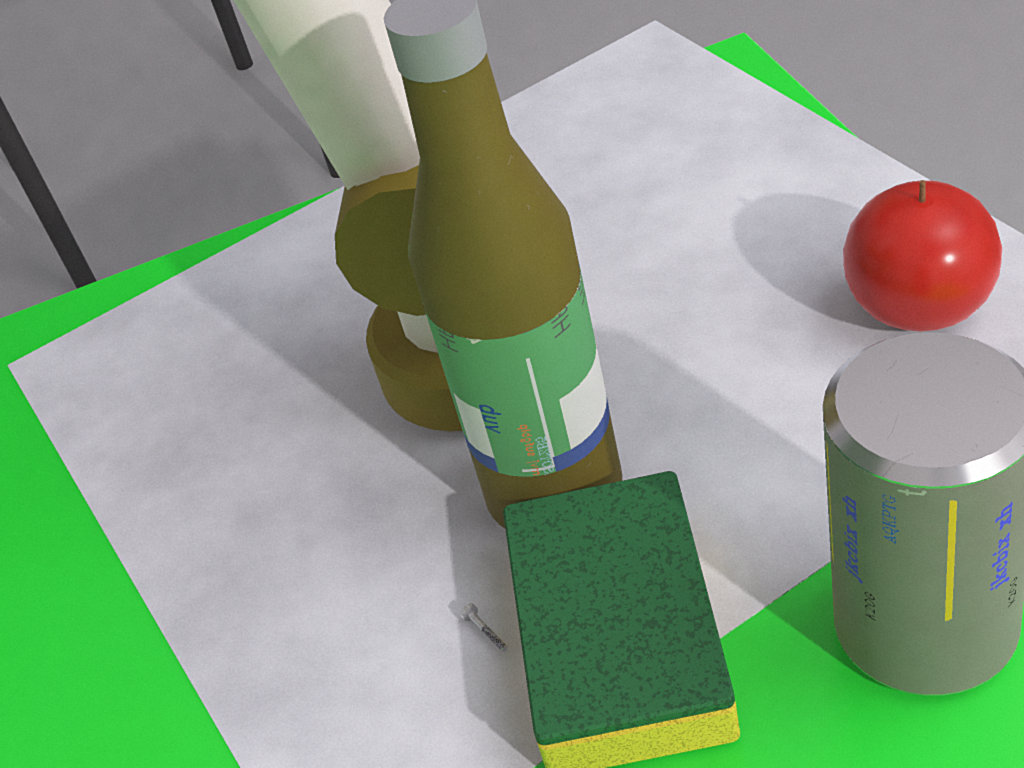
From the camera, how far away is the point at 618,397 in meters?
0.637

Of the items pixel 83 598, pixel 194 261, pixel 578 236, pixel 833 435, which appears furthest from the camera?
pixel 194 261

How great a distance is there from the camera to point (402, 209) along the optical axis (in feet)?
1.829

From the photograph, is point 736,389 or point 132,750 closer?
point 132,750

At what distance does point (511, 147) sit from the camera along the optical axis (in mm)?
482

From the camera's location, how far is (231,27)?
2.205 m

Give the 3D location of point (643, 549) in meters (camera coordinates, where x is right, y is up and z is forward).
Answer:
(0.050, -0.063, 0.538)

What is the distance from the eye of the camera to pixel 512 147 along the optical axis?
19.00 inches

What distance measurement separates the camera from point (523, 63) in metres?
2.116

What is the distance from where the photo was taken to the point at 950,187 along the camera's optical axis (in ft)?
1.992

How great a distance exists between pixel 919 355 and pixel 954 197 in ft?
0.555

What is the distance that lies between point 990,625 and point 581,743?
0.144 m

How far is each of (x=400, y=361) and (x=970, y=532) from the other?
0.276 m

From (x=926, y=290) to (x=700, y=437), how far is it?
0.368 ft

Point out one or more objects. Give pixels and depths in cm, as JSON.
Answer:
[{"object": "sponge", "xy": [617, 626], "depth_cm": 51.6}, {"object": "bolt", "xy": [473, 616], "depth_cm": 56.1}]

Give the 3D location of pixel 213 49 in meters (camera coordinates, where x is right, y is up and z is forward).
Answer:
(-0.487, 0.546, 2.323)

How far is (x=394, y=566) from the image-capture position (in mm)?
593

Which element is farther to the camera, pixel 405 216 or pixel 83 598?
pixel 83 598
